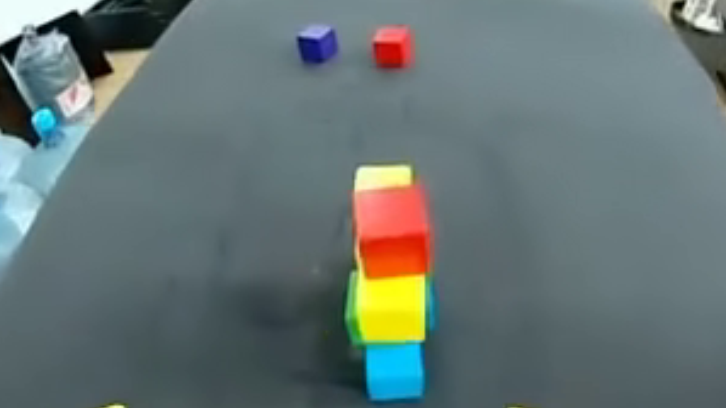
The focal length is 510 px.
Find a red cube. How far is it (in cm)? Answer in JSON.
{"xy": [394, 212], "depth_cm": 21.9}
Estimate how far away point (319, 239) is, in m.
0.372
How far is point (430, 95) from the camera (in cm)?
46.4
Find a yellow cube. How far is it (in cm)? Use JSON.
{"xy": [389, 304], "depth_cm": 22.7}
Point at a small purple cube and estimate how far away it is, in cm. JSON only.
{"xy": [319, 42], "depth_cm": 51.7}
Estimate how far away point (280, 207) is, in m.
0.401
